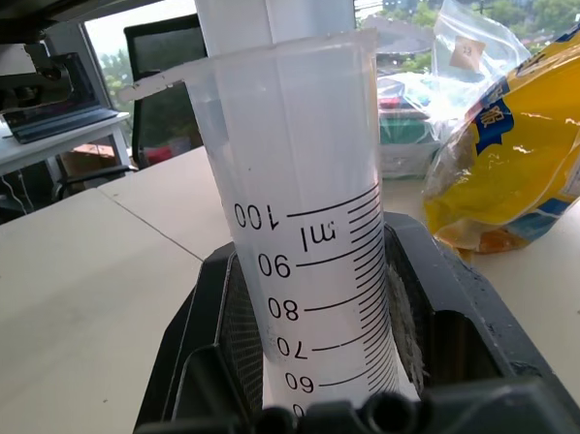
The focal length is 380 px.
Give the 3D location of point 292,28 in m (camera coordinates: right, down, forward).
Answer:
(0.000, -0.031, 0.063)

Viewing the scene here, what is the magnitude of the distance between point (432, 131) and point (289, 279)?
0.31 m

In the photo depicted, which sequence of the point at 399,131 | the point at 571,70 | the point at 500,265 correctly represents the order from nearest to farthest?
the point at 571,70 → the point at 500,265 → the point at 399,131

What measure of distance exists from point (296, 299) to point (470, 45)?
12.21 inches

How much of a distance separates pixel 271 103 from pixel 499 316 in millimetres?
50

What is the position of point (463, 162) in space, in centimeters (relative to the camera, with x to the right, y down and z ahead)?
(11.9, -3.8, 27.0)

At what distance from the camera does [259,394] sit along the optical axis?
3.00 inches

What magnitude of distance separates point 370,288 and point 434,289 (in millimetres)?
17

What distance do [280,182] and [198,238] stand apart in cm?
32.8

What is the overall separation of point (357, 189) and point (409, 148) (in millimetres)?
313

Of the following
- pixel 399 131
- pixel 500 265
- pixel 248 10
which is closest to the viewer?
pixel 248 10

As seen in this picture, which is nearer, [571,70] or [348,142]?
[348,142]

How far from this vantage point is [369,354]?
83mm

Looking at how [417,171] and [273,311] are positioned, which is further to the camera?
[417,171]

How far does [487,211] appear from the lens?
0.26m

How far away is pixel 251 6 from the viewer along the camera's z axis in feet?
0.20

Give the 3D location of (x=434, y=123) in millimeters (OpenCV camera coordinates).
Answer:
(125, -81, 340)

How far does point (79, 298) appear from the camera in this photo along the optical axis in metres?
0.32

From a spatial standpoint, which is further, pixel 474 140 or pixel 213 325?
pixel 474 140

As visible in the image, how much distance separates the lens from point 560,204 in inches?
9.34

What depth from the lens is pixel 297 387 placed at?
0.277 ft

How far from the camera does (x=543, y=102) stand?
22.3 cm

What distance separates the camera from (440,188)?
28.8 cm
